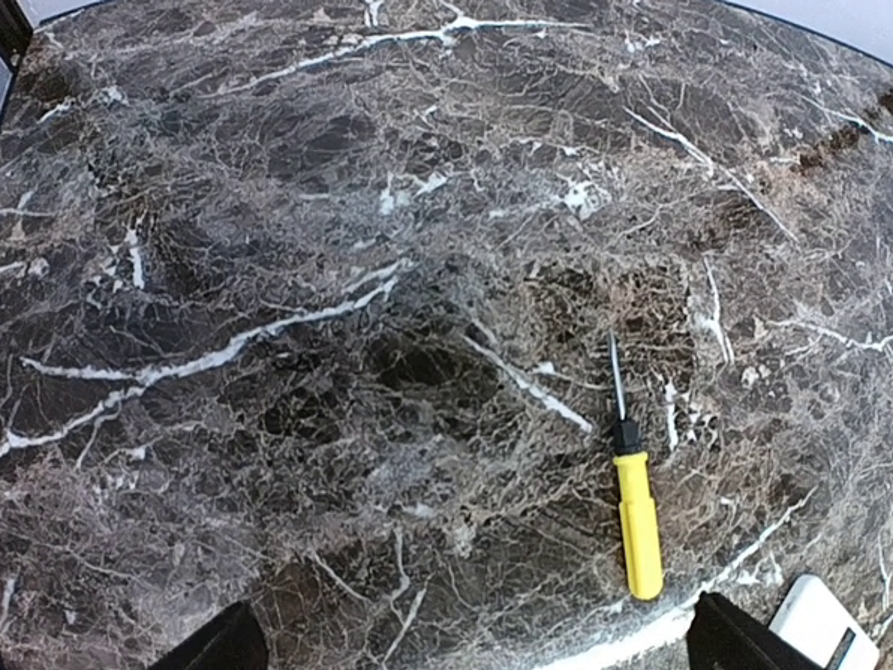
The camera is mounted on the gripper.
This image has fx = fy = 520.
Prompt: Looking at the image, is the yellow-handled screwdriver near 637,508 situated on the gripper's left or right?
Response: right

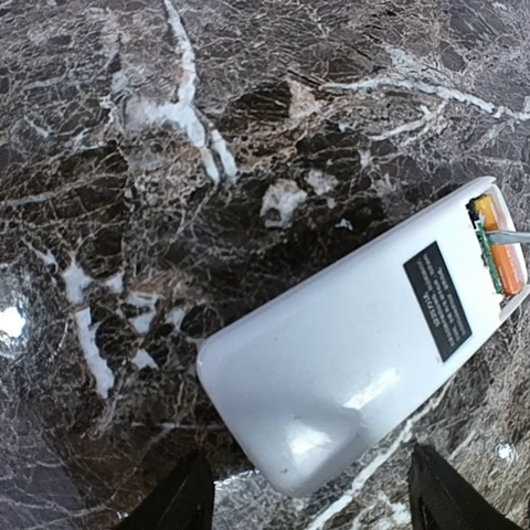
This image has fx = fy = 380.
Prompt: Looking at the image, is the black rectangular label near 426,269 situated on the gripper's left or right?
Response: right

